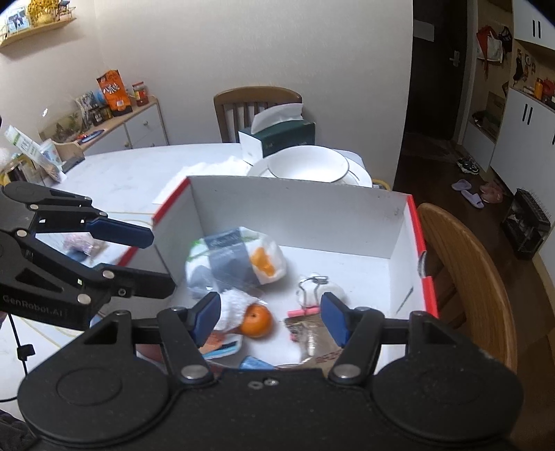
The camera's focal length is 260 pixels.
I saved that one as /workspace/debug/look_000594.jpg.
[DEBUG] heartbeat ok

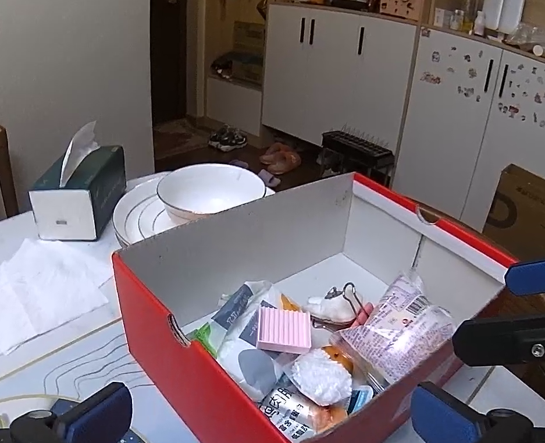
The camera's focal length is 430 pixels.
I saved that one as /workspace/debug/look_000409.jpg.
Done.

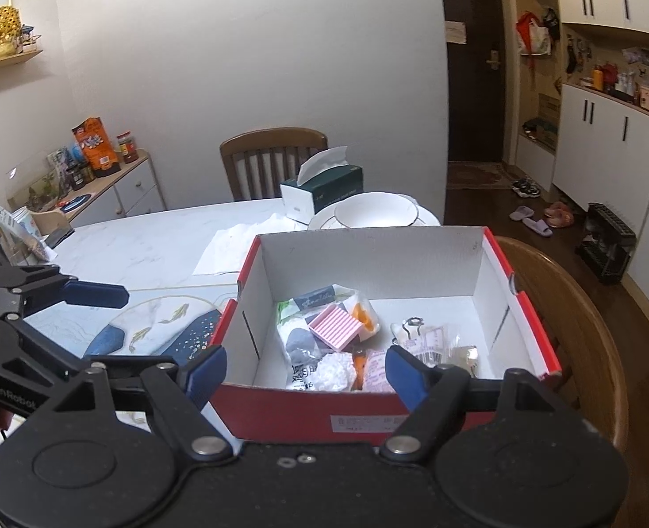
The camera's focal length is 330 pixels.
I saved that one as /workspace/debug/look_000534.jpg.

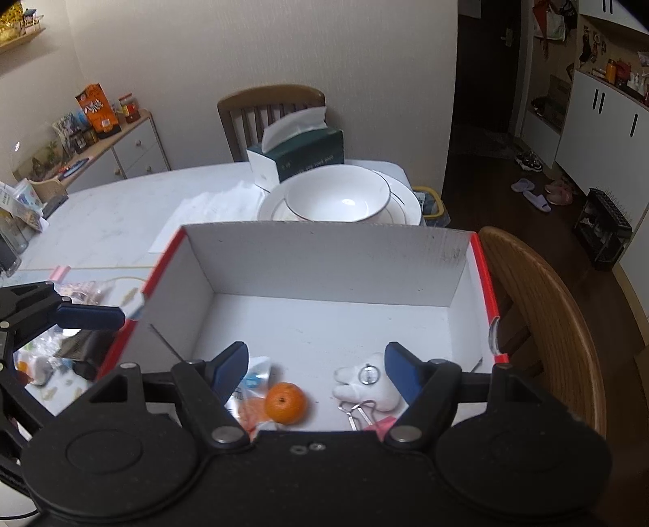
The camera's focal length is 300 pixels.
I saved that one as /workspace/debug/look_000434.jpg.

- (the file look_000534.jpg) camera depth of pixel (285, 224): 61.1 cm.
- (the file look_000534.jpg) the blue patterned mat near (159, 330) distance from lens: 41.9 cm.
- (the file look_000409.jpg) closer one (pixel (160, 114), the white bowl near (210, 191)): The white bowl near (210, 191).
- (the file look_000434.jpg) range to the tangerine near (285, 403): 23.1 cm.
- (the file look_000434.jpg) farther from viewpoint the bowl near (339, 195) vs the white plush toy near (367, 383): The bowl.
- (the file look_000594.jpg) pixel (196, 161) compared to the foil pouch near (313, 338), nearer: The foil pouch near (313, 338).
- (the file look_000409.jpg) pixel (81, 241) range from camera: 51.2 cm.
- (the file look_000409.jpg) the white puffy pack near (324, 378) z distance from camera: 30.4 cm.
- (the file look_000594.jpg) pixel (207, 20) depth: 85.6 cm.
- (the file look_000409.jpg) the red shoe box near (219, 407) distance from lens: 23.8 cm.
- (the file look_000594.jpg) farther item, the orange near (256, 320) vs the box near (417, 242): The orange.
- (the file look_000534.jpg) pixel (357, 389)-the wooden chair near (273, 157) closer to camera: Pixel (357, 389).
